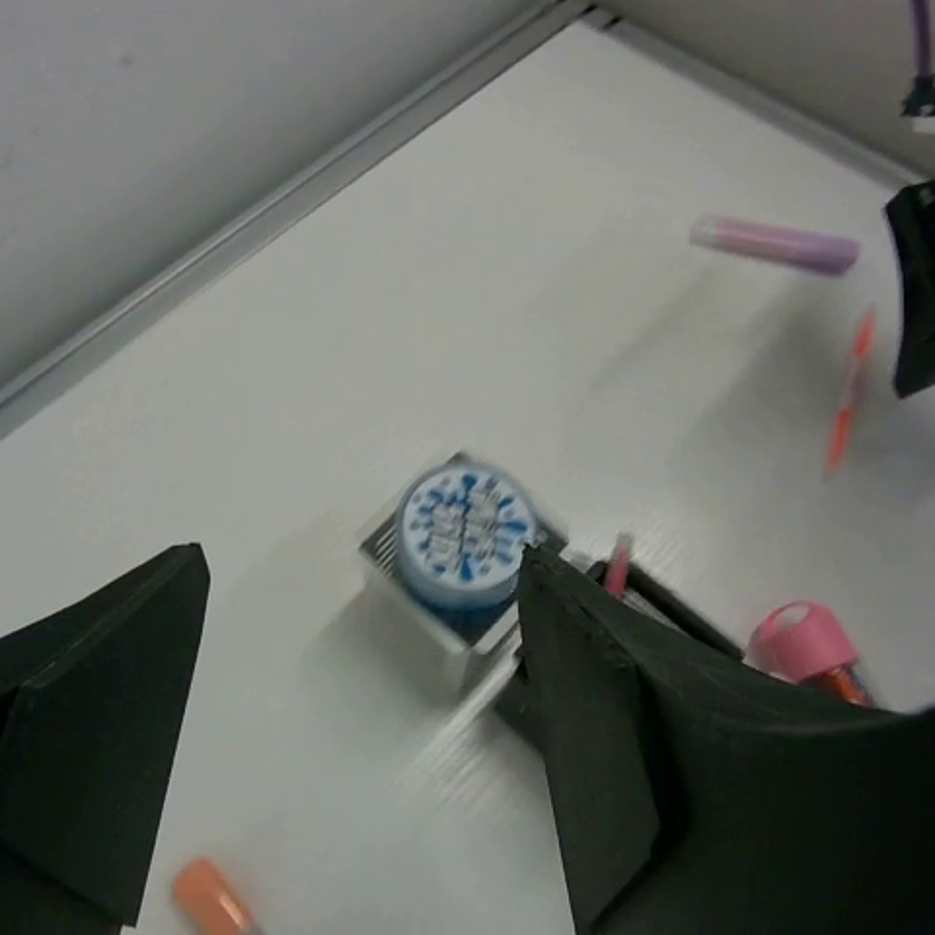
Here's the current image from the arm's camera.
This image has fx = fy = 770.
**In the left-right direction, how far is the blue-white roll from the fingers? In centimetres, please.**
4.3 cm to the right

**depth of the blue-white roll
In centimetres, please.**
34.4 cm

